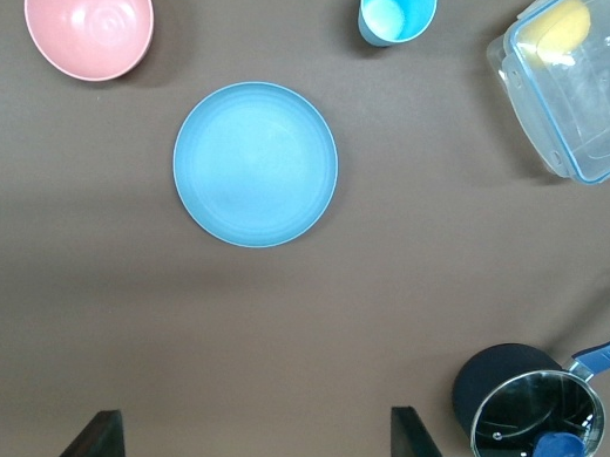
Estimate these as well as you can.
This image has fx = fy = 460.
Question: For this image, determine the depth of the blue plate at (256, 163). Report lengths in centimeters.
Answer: 56.9 centimeters.

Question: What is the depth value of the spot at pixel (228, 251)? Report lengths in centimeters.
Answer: 58.8 centimeters.

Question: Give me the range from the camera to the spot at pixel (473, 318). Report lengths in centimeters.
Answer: 61.9 centimeters.

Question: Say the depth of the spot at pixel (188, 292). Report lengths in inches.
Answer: 23.5 inches.

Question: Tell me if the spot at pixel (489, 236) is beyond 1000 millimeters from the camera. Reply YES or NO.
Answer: NO.

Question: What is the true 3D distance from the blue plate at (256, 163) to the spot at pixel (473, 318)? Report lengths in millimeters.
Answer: 357 millimeters.

